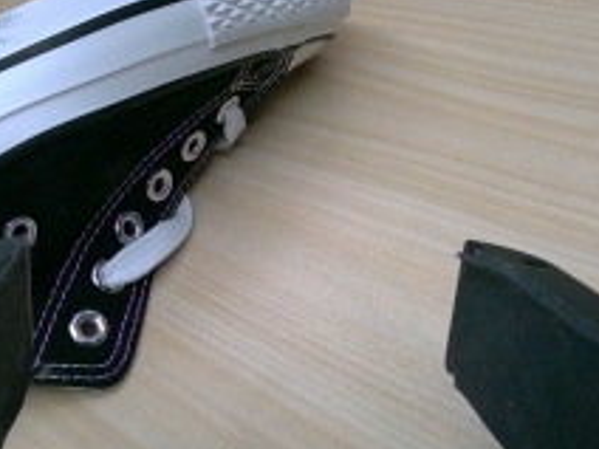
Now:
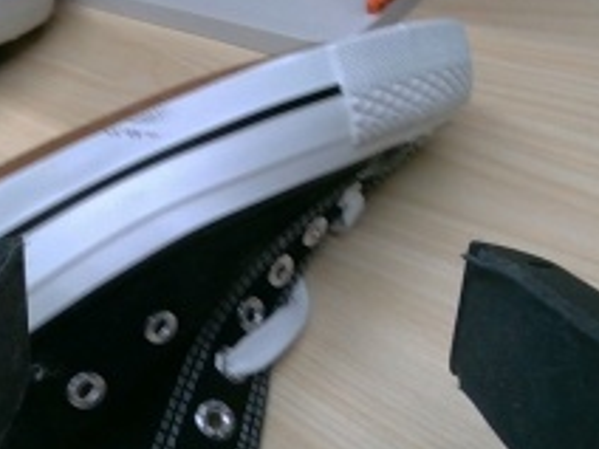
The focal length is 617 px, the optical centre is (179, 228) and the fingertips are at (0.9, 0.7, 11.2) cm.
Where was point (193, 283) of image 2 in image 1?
[51, 189]
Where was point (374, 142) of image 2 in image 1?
[234, 46]
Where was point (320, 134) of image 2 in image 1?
[174, 36]
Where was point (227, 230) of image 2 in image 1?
[87, 137]
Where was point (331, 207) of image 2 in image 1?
[209, 121]
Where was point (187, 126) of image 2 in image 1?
[35, 30]
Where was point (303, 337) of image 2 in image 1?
[184, 249]
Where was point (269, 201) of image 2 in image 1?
[125, 103]
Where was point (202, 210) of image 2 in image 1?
[52, 112]
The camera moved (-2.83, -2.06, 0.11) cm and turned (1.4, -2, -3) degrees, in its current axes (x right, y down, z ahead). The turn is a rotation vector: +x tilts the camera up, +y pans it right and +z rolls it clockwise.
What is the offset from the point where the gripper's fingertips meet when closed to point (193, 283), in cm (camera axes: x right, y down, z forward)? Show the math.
Same point in image 1: (51, 189)
Lens distortion: small
With the camera's turn undone = (51, 189) rotated by (-1.4, 2, 3) degrees = (75, 198)
Shift in x = 75 - 193 = -118 px
Pixels from centre = 75 - 179 = -104 px
Depth = (focal length · move right - pixels from centre · move ahead) / shift = (617 · (-2.83) - (-104) · 0.11) / (-118) = (-1746.11 - (-11.44)) / (-118) = -1734.67 / (-118) = 14.7 cm
Right of the camera = (x - centre x) · depth / focal length = (193 - 179) · 14.7 / 617 = 0.3 cm
Down from the camera = (y - centre y) · depth / focal length = (283 - 228) · 14.7 / 617 = 1.3 cm
Offset = (right, down, depth) - fingertips = (0.3, 1.3, 14.7) - (0.9, 0.7, 11.2) = (-0.6, 0.6, 3.5) cm
Between the fingers? no
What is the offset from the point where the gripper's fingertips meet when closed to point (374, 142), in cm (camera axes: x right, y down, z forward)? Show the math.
Same point in image 1: (234, 46)
Lens distortion: small
With the camera's turn undone = (234, 46) rotated by (-1.4, 2, 3) degrees = (264, 65)
Shift in x = 264 - 374 = -110 px
Pixels from centre = 264 - 179 = 85 px
Depth = (focal length · move right - pixels from centre · move ahead) / shift = (617 · (-2.83) - 85 · 0.11) / (-110) = (-1746.11 - 9.35) / (-110) = -1755.46 / (-110) = 16.0 cm
Right of the camera = (x - centre x) · depth / focal length = (374 - 179) · 16.0 / 617 = 5.1 cm
Down from the camera = (y - centre y) · depth / focal length = (142 - 228) · 16.0 / 617 = -2.2 cm
Offset = (right, down, depth) - fingertips = (5.1, -2.2, 16.0) - (0.9, 0.7, 11.2) = (4.2, -2.9, 4.8) cm
Between the fingers? no
